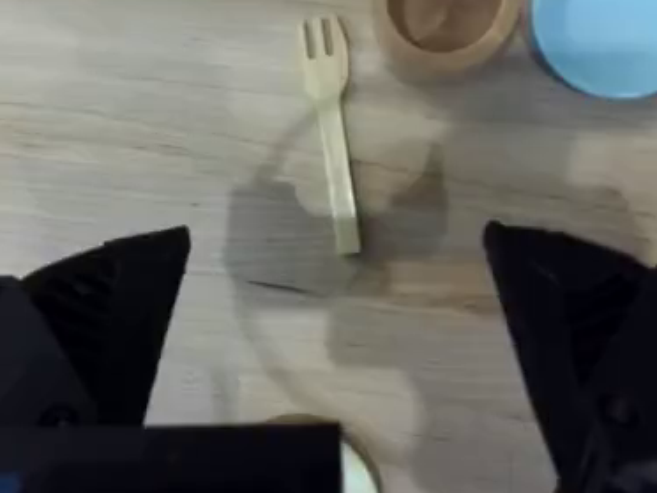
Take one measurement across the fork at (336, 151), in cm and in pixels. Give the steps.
Real size: about 11.4 cm
Edge pixels: (321, 16), (348, 255)
Apparent size = sqrt((348 - 321)^2 + (255 - 16)^2) = 241 px
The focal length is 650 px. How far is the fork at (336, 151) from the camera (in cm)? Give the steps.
Distance from the camera = focal length * real size / apparent size = 650 * 11.4 / 241 = 30.7 cm
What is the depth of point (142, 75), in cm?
31.8
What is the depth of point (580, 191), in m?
0.296
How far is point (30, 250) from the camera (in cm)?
32.7
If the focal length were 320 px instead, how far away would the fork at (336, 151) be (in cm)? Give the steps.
Distance from the camera = focal length * real size / apparent size = 320 * 11.4 / 241 = 15.1 cm
